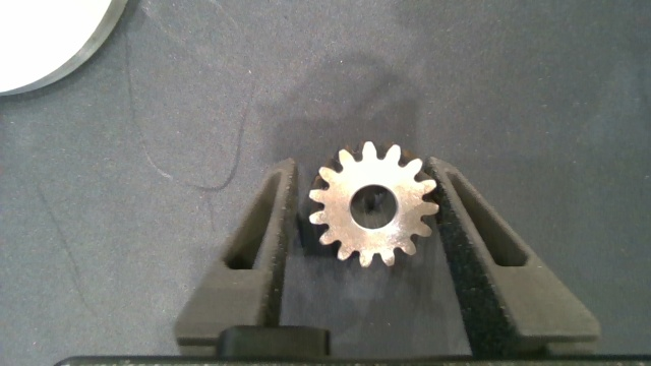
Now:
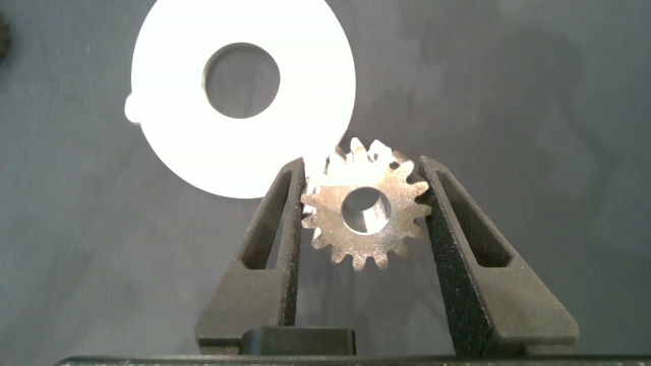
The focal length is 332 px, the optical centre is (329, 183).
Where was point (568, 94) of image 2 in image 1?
out of view
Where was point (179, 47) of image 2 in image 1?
out of view
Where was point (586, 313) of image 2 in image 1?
[586, 212]
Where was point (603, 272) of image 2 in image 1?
[611, 141]
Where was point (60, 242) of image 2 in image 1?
out of view
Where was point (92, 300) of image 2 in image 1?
out of view
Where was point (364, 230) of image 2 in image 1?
moved
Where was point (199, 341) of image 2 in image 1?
on the gripper
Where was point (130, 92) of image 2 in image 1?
out of view
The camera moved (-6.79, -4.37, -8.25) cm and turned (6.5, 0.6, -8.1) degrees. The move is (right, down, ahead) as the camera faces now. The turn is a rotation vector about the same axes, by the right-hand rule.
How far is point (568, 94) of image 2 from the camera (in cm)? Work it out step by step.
Match in image 1: out of view, so can't triangulate
Depth ≈ 19.7 cm
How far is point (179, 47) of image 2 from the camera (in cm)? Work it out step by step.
Match in image 1: out of view, so can't triangulate
Depth ≈ 20.2 cm
